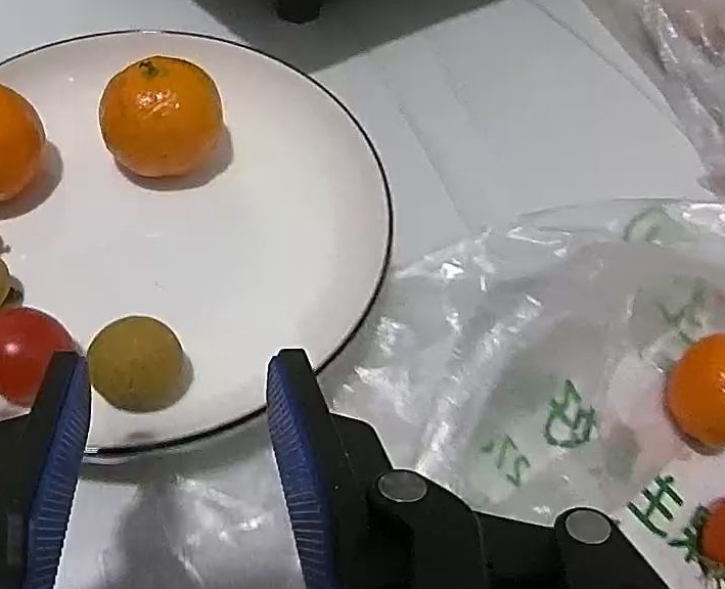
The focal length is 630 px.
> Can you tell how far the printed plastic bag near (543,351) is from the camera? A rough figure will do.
Roughly 201 mm.
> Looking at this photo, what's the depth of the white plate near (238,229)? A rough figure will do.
Roughly 215 mm.
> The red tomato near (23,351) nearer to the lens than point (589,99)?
Yes.
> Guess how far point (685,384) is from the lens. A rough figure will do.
Roughly 201 mm.
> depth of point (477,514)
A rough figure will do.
Roughly 88 mm.
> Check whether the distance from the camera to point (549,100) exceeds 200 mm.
Yes.
